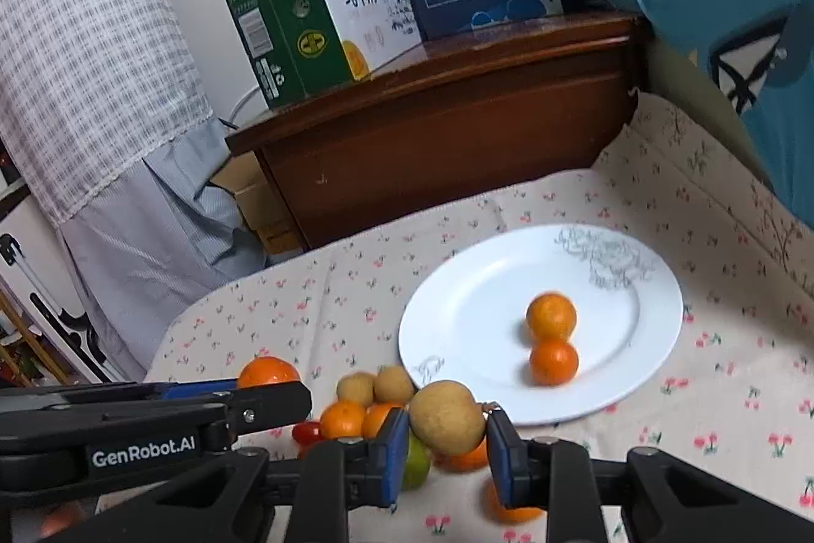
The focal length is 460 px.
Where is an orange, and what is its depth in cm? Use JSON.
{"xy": [551, 316], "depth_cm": 28.8}
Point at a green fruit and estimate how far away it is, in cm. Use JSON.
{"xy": [422, 471], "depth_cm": 24.4}
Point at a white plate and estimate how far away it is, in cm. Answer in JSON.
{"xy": [463, 327], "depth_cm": 34.2}
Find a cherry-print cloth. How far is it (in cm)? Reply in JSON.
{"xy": [794, 380], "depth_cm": 21.4}
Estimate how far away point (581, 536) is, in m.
0.06
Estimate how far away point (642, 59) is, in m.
0.41
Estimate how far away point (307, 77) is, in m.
0.43
